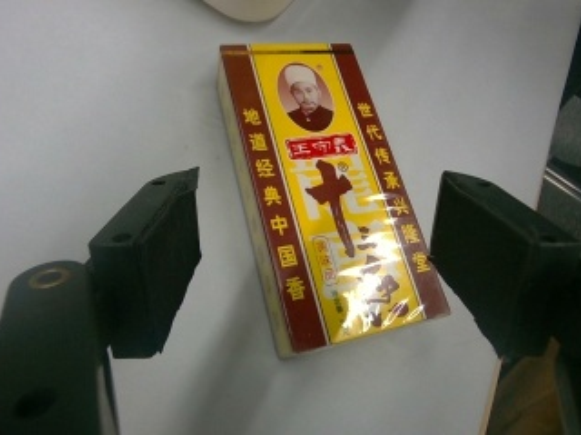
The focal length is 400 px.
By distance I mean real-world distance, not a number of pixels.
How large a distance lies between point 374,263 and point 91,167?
11.0cm

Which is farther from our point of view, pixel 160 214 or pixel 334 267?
pixel 334 267

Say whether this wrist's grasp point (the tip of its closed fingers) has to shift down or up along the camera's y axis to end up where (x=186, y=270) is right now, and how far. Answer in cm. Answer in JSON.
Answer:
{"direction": "down", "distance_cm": 1.8}

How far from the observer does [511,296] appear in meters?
0.078

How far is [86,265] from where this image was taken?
0.078m

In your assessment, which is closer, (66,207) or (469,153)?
(66,207)

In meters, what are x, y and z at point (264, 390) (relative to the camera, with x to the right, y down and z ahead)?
(-0.009, 0.059, 0.133)

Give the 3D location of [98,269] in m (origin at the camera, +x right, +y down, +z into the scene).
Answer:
(-0.036, 0.010, 0.074)

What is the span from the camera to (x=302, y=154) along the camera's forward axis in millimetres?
145

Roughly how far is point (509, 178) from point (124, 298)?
0.194m

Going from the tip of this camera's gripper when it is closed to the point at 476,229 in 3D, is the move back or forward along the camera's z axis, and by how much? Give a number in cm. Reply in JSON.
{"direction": "back", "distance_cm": 1.8}

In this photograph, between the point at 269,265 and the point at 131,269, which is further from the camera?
the point at 269,265

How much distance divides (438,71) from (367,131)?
9.3 cm

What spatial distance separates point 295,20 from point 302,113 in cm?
8.1

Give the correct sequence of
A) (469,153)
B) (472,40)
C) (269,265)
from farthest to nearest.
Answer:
(472,40)
(469,153)
(269,265)

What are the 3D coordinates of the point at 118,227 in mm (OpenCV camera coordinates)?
(-34, 2, 79)

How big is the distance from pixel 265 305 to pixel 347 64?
4.19 inches

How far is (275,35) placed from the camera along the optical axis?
0.197 m

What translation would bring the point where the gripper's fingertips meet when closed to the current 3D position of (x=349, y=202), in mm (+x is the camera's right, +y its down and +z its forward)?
(16, -1, 35)

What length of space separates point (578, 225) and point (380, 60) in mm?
1181

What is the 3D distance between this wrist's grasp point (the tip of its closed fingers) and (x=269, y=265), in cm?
3.2

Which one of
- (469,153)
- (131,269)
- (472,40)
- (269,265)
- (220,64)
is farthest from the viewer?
(472,40)

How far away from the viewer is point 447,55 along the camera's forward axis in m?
0.226

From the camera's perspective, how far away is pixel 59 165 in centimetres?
14.5

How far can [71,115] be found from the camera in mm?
154

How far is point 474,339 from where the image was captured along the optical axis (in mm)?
161

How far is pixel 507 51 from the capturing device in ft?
0.793
